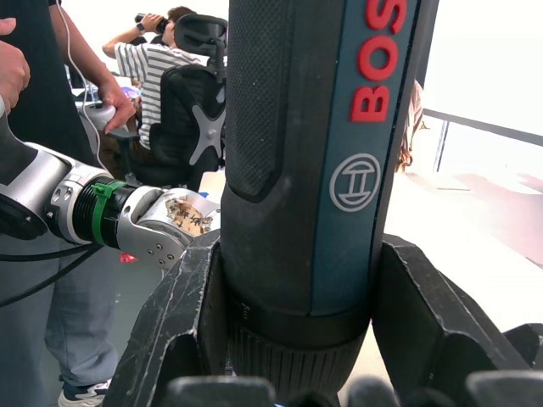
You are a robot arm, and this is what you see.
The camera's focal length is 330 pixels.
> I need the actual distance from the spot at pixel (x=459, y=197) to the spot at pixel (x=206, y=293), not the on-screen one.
59.8 centimetres.
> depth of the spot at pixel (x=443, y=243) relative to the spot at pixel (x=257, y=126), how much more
35.3 centimetres.
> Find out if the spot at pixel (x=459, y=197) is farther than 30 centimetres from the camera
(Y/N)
Y.
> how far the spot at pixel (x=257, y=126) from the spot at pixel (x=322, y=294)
3.6 centimetres.
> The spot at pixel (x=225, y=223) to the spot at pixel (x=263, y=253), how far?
1.2 centimetres.
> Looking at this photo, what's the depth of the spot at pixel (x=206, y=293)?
6.5 centimetres.
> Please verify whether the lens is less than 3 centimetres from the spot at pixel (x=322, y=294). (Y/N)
N.
